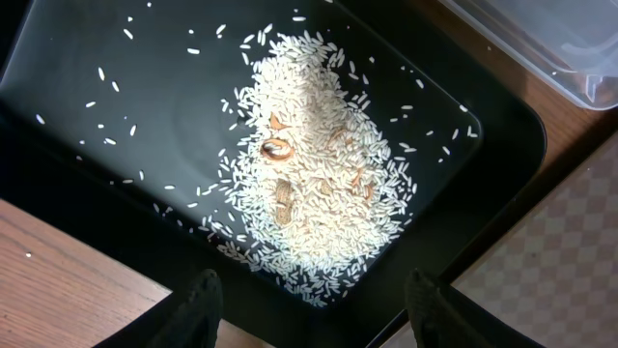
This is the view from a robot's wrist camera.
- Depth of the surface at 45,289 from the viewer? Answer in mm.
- ~223 mm
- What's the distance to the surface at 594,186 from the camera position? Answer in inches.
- ~7.8 in
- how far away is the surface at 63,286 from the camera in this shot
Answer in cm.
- ~22.3 cm
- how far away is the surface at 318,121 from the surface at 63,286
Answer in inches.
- ~8.6 in
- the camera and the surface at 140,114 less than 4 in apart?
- No
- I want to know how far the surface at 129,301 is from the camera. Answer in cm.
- ~22.7 cm
